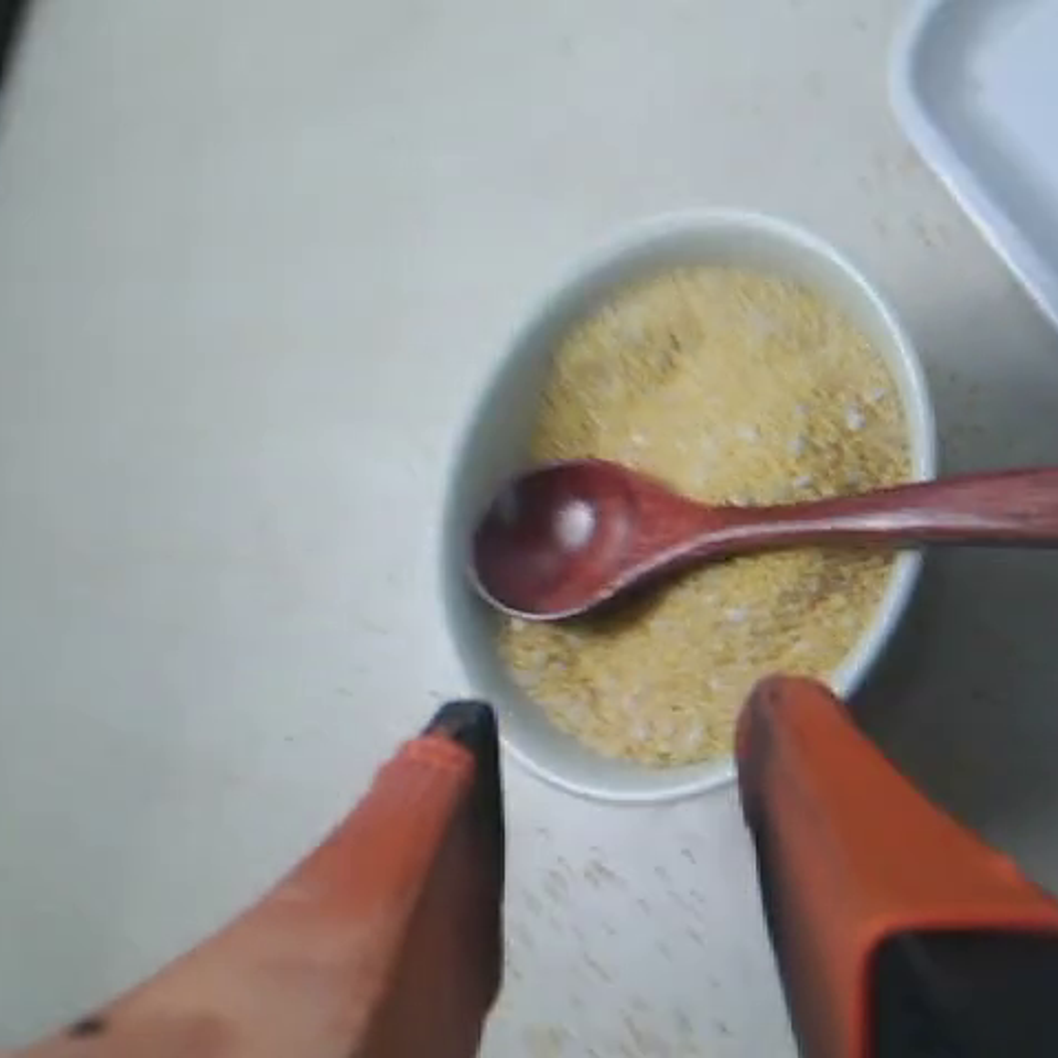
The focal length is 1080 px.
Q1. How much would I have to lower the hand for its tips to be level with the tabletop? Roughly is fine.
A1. 132 millimetres

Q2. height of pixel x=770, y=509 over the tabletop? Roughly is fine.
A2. 55 millimetres

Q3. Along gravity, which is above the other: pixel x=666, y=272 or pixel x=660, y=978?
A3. pixel x=666, y=272

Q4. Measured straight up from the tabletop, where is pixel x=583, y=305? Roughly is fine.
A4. 49 millimetres

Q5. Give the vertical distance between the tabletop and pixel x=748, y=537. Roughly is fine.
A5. 55 millimetres

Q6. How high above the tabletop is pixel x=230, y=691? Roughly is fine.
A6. 0 millimetres

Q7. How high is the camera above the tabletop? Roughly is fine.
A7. 233 millimetres

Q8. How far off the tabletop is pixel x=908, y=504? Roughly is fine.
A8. 61 millimetres

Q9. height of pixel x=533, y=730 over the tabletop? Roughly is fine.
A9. 49 millimetres

